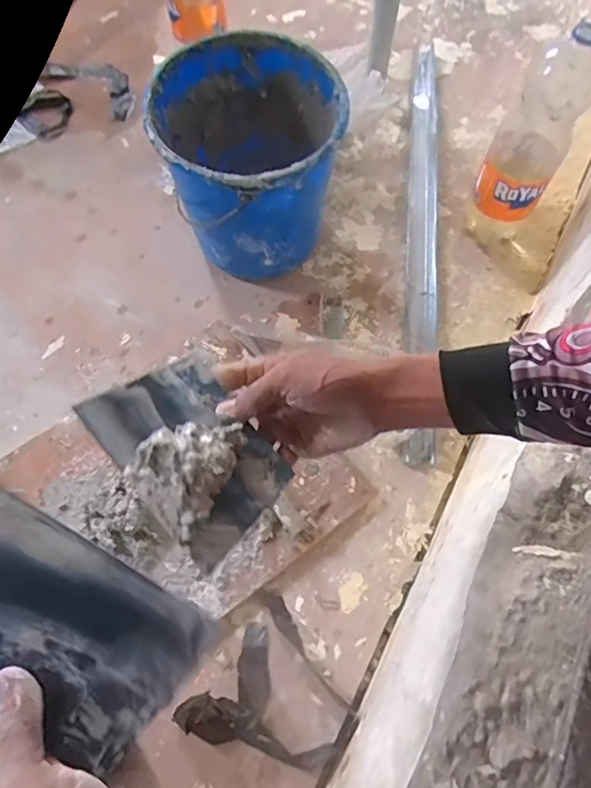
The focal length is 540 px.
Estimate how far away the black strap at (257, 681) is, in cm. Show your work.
Edge pixels: (282, 598), (184, 732)
Physical size ~ 19.8 cm
Size in the image = sqrt((282 - 184)**2 + (732 - 598)**2) = 166 px
Distance from the camera = focal length * physical size / size in the image = 540 * 19.8 / 166 = 64.4 cm
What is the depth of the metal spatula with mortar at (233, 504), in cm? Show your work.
Edge pixels: (87, 398), (221, 561)
Physical size ~ 15.0 cm
Size in the image = sqrt((221 - 87)**2 + (561 - 398)**2) = 211 px
Distance from the camera = focal length * physical size / size in the image = 540 * 15.0 / 211 = 38.4 cm
